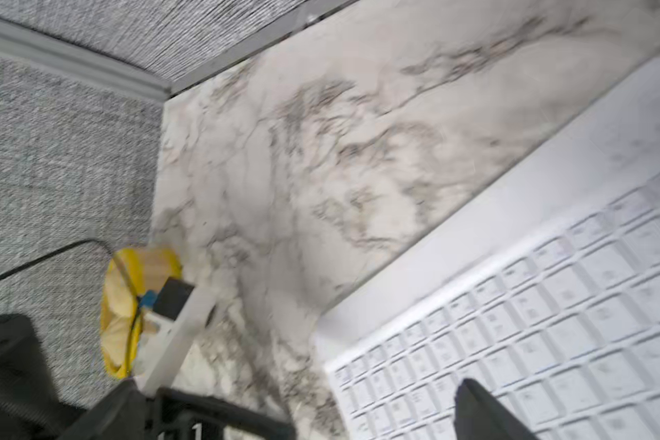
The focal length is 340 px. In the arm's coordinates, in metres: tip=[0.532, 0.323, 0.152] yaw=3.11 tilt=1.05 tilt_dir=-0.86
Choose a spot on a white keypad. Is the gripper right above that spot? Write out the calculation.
White keypad: at (612, 316)
Where the gripper would land: (499, 356)
Error right in the image ≈ 0.048 m
Error up in the image ≈ 0.021 m
Image right, in the arm's axes = (cos(yaw), sin(yaw)) = (cos(3.11), sin(3.11)) = (-1.000, 0.032)
Image up, in the arm's axes = (-sin(yaw), cos(yaw)) = (-0.032, -1.000)
Move = error right × image right + error up × image up = 0.048 × (-1.000, 0.032) + 0.021 × (-0.032, -1.000) = (-0.049, -0.019) m
Goal = tip + move = (0.532, 0.323) + (-0.049, -0.019) = (0.483, 0.304) m
Length of the move = √((-0.049)² + (-0.019)²) = 0.053 m
Lined up (within 0.02 m)? 0.053 ≥ 0.02, so no
